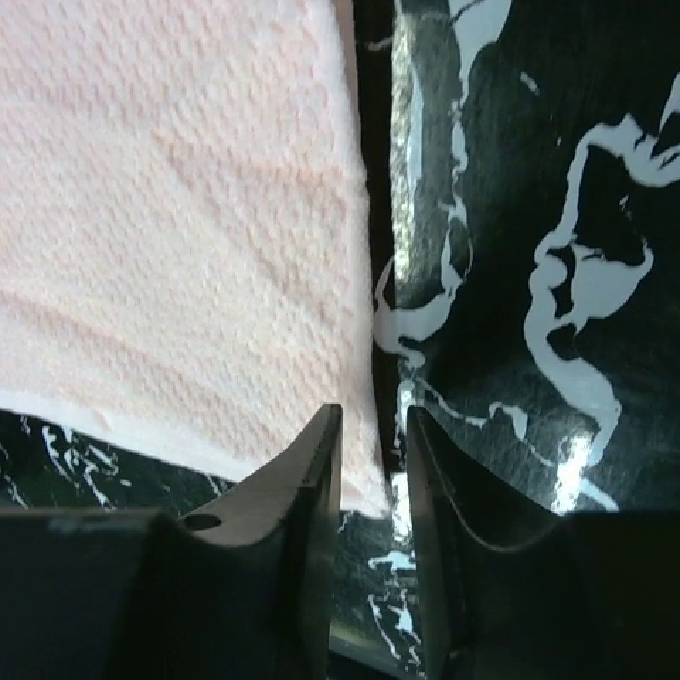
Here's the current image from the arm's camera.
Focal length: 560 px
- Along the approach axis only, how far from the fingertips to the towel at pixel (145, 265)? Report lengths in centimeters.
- 4.4 centimeters ahead.
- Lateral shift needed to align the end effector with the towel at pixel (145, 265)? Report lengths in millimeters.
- Something like 68 millimeters to the left.
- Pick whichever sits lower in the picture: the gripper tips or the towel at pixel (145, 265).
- In the picture, the gripper tips appear lower than the towel at pixel (145, 265).
